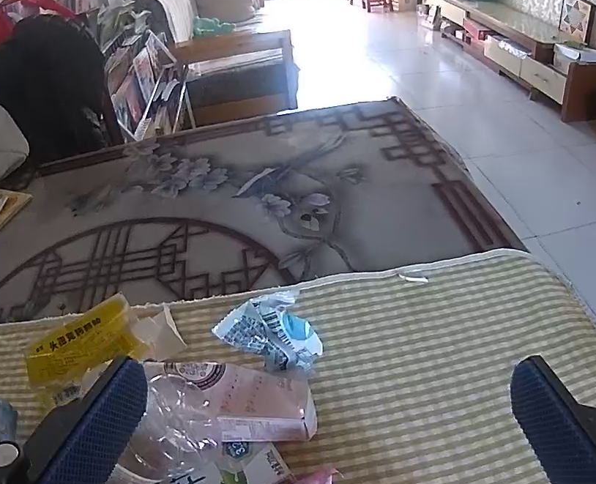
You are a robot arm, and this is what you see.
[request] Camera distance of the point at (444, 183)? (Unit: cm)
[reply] 53.9 cm.
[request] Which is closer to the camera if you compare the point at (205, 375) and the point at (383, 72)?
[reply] The point at (205, 375).
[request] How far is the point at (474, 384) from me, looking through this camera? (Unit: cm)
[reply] 32.3 cm.
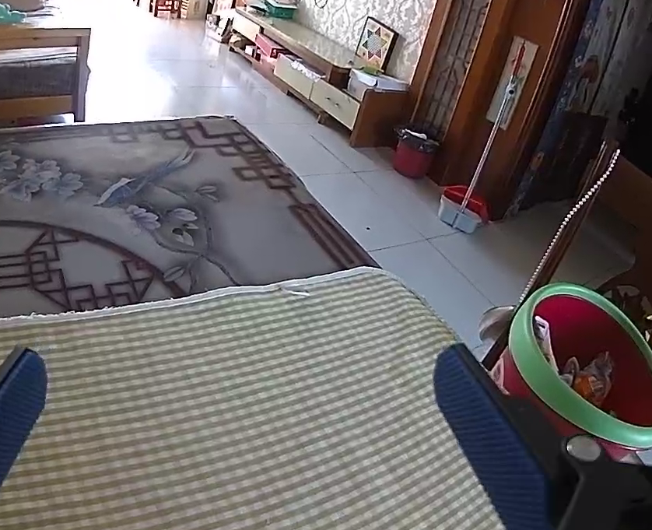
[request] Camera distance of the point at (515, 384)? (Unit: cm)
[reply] 47.3 cm.
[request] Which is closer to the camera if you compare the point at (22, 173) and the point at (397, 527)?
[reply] The point at (397, 527).
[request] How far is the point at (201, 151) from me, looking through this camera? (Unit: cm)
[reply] 68.2 cm.
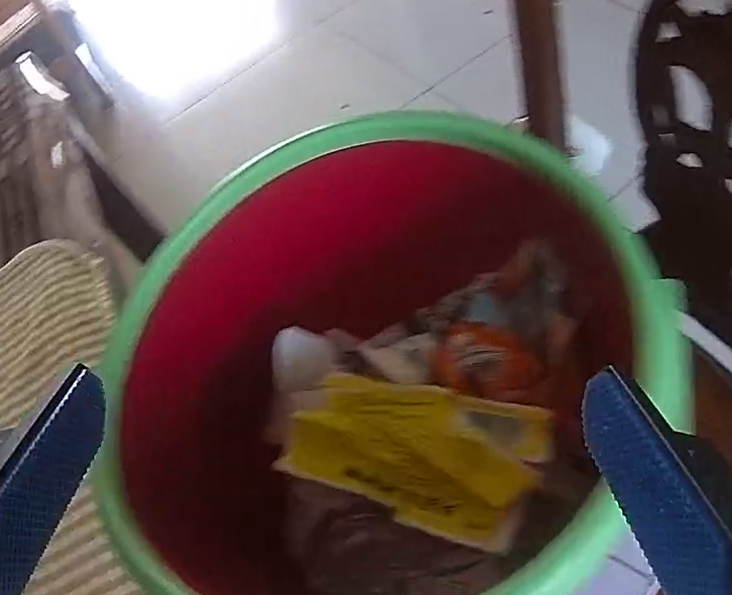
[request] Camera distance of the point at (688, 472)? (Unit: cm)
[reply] 7.9 cm.
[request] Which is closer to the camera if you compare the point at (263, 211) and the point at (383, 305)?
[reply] The point at (263, 211).
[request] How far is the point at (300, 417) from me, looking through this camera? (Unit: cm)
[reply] 29.4 cm.
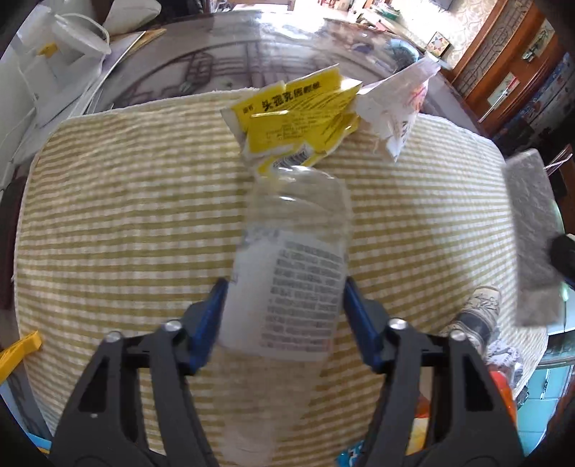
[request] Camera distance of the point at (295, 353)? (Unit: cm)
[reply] 8.5 cm.
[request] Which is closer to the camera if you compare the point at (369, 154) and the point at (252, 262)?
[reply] The point at (252, 262).
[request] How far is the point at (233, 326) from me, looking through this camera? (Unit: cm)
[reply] 8.5 cm.
